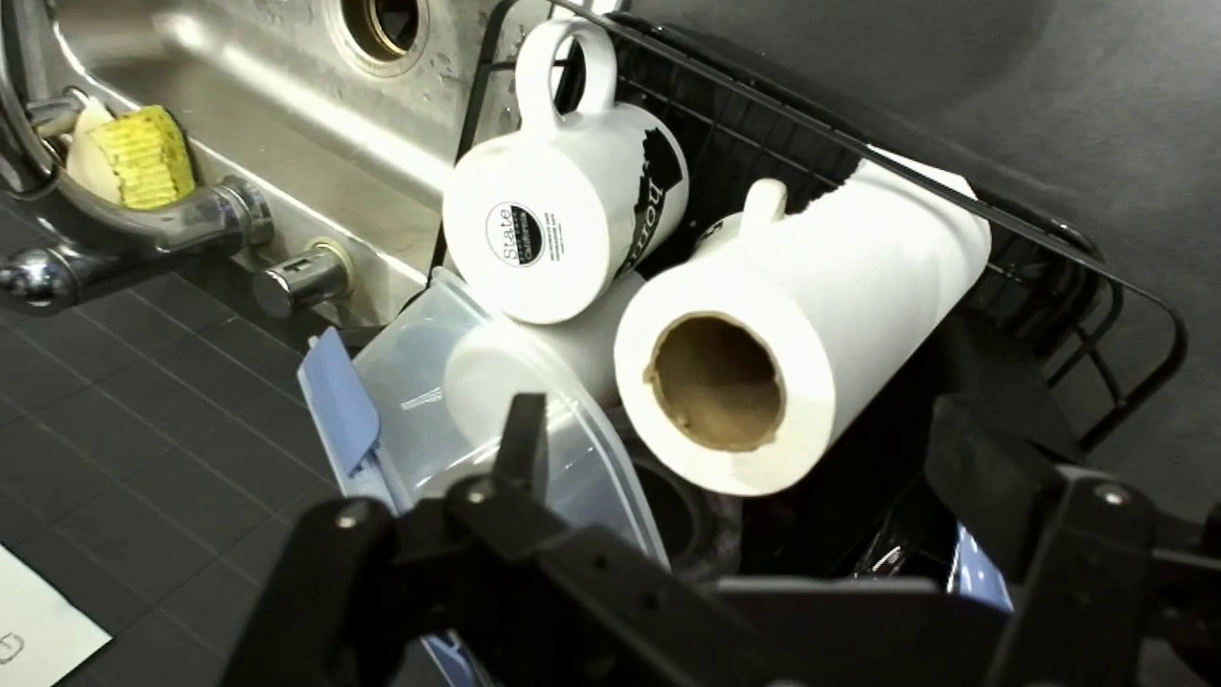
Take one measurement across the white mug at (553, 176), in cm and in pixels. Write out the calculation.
Actual span ~ 12.2 cm
Edges: (455, 264), (633, 105)
Span in the image = sqrt((633 - 455)**2 + (264 - 105)**2) = 239 px
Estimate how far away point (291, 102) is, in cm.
69.8
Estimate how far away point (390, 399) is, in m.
0.303
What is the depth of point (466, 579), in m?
0.113
